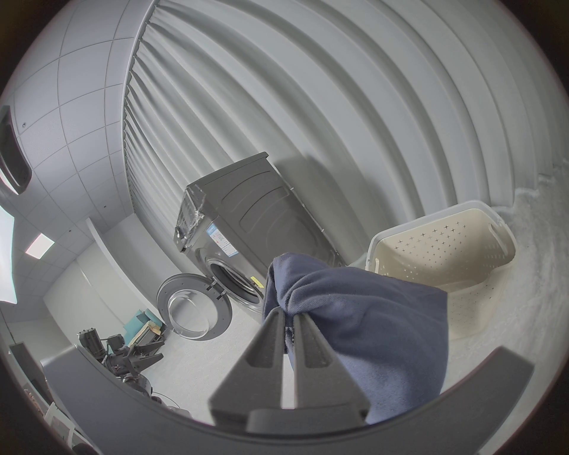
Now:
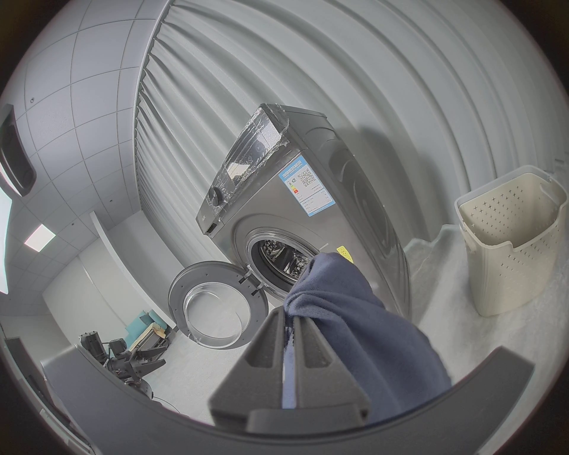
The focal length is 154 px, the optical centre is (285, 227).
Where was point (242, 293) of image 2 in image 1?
[210, 298]
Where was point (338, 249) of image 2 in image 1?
[251, 278]
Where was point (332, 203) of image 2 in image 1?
[237, 252]
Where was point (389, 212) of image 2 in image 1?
[336, 231]
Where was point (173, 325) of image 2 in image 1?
[165, 323]
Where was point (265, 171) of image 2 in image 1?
[200, 226]
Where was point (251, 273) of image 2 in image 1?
[216, 282]
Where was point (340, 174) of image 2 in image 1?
[252, 225]
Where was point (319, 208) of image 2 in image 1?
[232, 253]
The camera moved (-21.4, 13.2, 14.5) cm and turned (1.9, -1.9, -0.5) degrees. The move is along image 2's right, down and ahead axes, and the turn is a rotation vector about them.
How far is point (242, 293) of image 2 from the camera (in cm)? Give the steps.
In image 1: (210, 298)
Lens distortion: too large to triangulate
Depth ≈ 61.4 cm
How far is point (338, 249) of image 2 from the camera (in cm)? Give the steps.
In image 1: (251, 278)
Lens distortion: small
Without the rotation = (251, 278) rotated by (-1.9, 1.9, 0.5) degrees = (255, 283)
Parallax in x = 255 - 338 = -83 px
Pixels from centre = 255 - 285 = -30 px
Depth = (focal length × move right - pixels from centre × move ahead) / parallax = (154 × (-21.4) - (-30) × 14.5) / (-83) = (-3295.6 - (-435)) / (-83) = -2860.6 / (-83) = 34.5 cm
